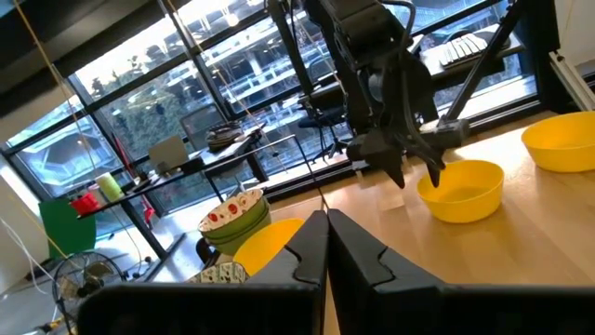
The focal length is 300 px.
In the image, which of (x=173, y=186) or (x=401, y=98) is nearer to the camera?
(x=401, y=98)

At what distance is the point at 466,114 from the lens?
69.6cm

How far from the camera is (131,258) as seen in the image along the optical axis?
3.047 m

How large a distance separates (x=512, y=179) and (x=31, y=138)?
4578mm

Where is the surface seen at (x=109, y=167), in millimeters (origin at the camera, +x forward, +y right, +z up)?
(3583, -2291, 31)

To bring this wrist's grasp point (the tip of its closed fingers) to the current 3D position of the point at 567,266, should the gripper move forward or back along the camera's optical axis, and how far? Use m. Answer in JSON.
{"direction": "forward", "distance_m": 0.196}

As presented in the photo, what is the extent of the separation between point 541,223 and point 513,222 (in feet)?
0.094

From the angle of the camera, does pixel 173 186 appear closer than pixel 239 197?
No

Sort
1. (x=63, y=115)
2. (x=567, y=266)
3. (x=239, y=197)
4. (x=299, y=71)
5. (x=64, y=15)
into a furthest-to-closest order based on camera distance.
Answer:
(x=63, y=115)
(x=64, y=15)
(x=299, y=71)
(x=239, y=197)
(x=567, y=266)

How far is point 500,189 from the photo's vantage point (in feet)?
1.311

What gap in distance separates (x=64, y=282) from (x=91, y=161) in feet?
5.733

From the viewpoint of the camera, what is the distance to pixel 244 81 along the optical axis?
3.241 metres

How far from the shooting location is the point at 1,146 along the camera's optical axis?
341.5 centimetres

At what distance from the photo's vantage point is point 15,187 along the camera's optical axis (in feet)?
11.218

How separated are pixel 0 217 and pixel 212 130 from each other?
2.751 m

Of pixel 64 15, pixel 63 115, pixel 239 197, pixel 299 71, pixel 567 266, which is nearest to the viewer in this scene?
pixel 567 266

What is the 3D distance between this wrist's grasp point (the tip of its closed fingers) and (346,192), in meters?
0.565

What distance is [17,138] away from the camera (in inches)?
135.14

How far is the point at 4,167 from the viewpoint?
3386 millimetres

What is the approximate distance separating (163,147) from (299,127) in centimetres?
130.4

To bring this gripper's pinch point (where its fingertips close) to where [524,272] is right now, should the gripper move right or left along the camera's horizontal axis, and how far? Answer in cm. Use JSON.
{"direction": "right", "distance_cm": 23.1}

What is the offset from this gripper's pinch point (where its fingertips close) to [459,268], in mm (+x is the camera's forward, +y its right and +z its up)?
(250, 182, -99)

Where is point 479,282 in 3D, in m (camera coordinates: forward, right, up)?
(0.332, 0.199, -0.124)

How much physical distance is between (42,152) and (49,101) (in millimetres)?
726

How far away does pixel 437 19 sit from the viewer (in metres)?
2.787

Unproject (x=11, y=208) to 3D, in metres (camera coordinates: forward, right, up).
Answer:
(3.310, -3.203, -0.425)

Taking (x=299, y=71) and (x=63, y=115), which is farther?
(x=63, y=115)
